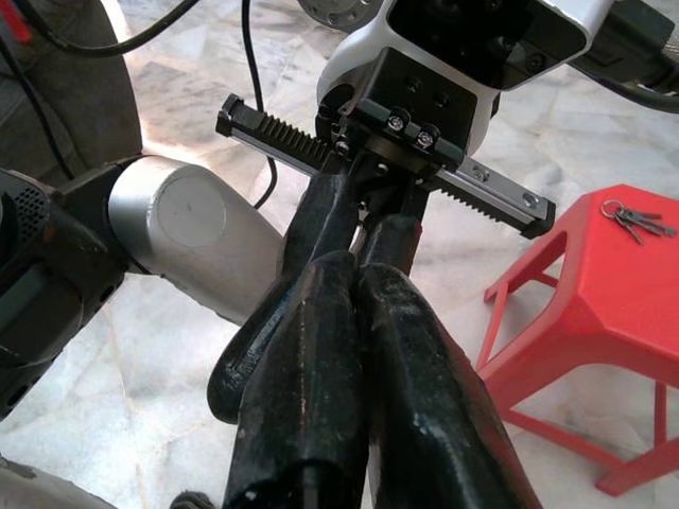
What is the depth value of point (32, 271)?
It's about 23 centimetres away.
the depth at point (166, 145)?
I'd say 123 centimetres.
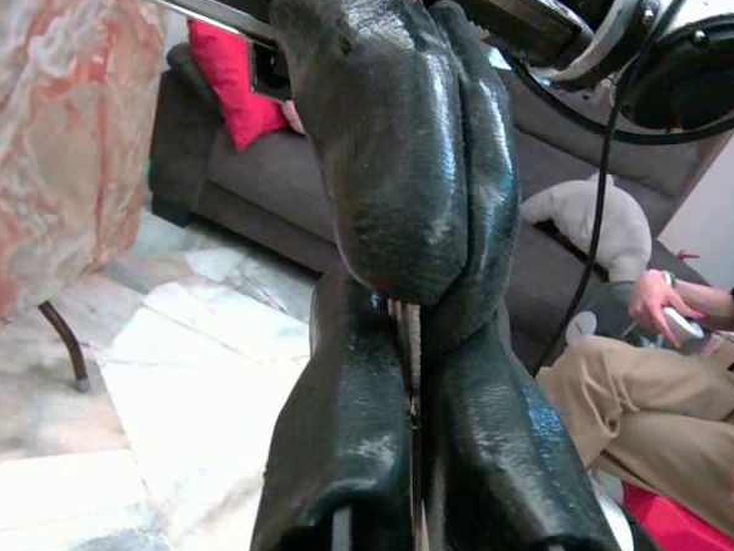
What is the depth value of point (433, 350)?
It's about 7 centimetres away.
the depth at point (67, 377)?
I'd say 93 centimetres.
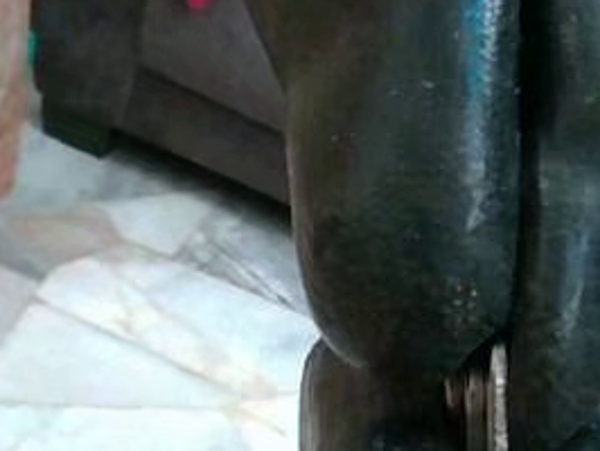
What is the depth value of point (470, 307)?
It's about 6 centimetres away.
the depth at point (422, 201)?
I'd say 6 centimetres.
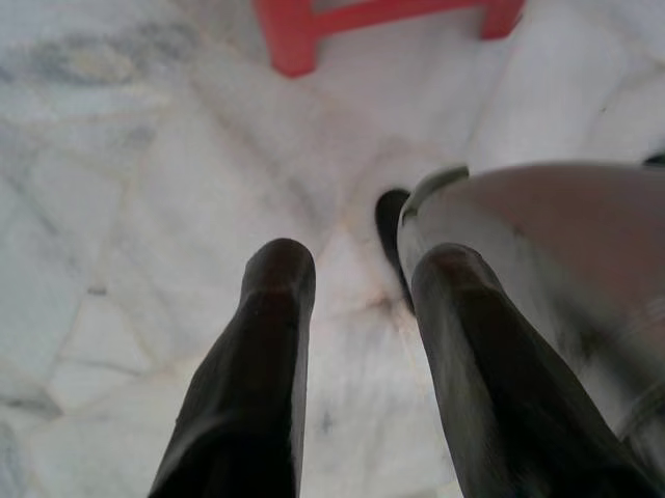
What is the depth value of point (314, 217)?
It's about 62 centimetres away.
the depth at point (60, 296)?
I'd say 66 centimetres.
